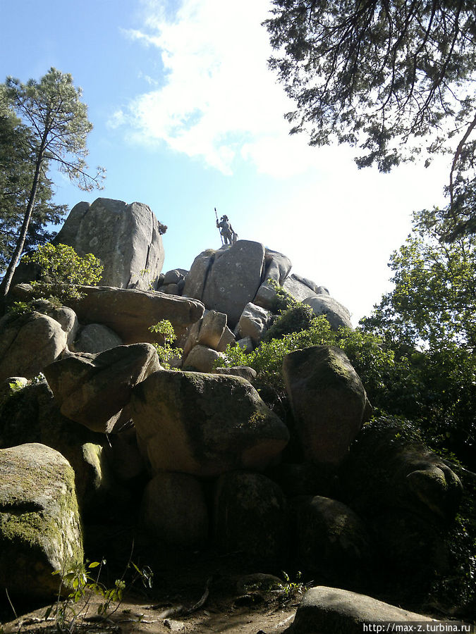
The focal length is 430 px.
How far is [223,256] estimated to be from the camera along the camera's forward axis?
85.9 feet

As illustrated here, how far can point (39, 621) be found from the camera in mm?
2752

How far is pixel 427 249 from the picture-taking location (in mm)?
11602

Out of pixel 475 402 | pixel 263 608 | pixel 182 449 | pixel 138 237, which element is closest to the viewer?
pixel 263 608

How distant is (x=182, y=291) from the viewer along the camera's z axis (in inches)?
1013

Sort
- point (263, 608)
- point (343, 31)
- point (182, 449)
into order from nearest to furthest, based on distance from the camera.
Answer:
point (263, 608)
point (182, 449)
point (343, 31)

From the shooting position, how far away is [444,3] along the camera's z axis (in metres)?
7.28

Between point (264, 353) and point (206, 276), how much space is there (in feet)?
58.0

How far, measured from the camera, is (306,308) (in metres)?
16.8

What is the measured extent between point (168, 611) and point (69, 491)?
129cm

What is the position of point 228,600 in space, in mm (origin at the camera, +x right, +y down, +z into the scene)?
(-84, 2417, 3691)

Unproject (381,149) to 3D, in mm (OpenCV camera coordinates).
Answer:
(3132, -3665, 9484)

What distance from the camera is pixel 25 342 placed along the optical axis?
1001cm

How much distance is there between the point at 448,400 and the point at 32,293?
10.5m

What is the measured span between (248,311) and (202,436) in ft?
53.1

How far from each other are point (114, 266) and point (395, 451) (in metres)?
16.3

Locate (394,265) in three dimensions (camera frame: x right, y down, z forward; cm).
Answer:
(429, -142, 1187)

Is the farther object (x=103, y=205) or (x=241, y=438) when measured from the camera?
(x=103, y=205)

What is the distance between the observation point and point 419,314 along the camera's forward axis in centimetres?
1038

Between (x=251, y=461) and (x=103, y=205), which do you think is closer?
(x=251, y=461)

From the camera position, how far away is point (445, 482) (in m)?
4.38

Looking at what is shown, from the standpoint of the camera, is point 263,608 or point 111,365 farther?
point 111,365

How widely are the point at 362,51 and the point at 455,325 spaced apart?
20.1 feet
